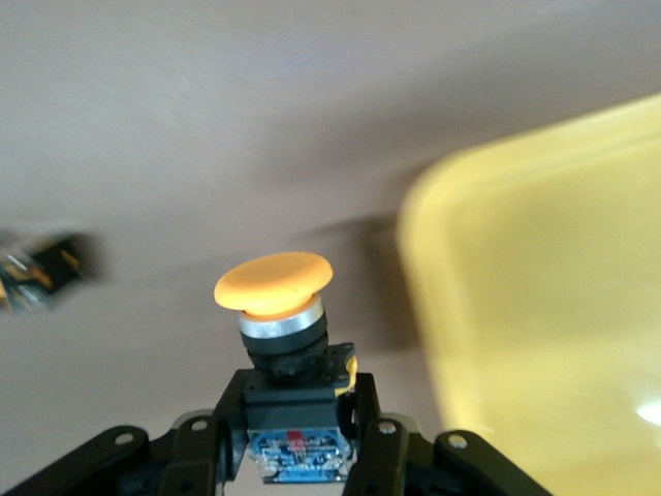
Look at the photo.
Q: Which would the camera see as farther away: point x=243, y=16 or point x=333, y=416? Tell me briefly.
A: point x=243, y=16
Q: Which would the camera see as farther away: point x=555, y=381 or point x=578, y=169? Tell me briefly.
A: point x=555, y=381
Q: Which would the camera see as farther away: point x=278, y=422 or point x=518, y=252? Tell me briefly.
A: point x=518, y=252
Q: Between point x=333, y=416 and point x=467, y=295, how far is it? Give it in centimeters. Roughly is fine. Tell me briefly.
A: Looks like 12 centimeters.
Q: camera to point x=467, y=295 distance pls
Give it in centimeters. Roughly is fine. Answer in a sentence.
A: I'd say 21 centimeters.
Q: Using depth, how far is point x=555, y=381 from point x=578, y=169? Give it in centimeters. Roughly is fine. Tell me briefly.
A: Around 12 centimeters, point to point.
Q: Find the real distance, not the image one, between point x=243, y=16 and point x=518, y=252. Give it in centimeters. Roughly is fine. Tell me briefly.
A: About 17 centimeters.
